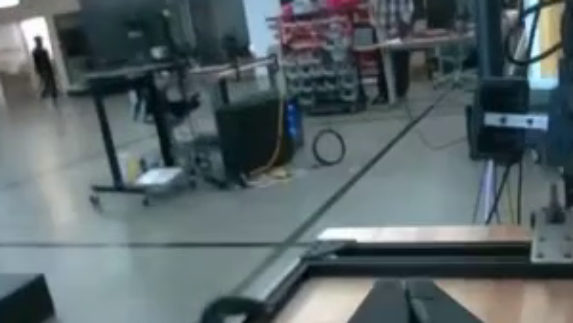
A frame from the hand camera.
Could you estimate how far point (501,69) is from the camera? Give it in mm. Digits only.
1113
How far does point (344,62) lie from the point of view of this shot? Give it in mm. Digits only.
5418
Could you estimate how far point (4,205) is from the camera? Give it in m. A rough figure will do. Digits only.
4.93
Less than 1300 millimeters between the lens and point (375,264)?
yes
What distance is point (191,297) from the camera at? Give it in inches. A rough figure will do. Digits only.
111
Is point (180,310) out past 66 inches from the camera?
yes
